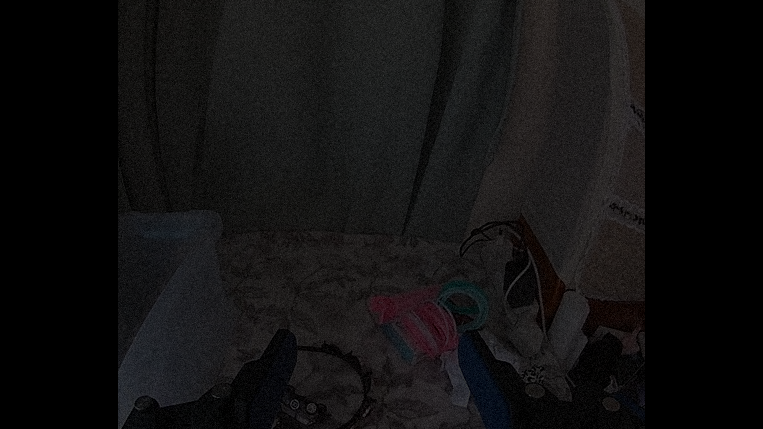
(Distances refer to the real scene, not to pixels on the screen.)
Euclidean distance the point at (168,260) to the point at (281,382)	32.1 cm
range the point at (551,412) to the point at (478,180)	48.8 cm
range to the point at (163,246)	28.2 cm
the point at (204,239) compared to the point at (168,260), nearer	The point at (204,239)
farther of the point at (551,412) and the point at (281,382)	The point at (281,382)
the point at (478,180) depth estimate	50.8 cm
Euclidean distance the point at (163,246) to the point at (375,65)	37.1 cm
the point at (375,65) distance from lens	36.7 cm
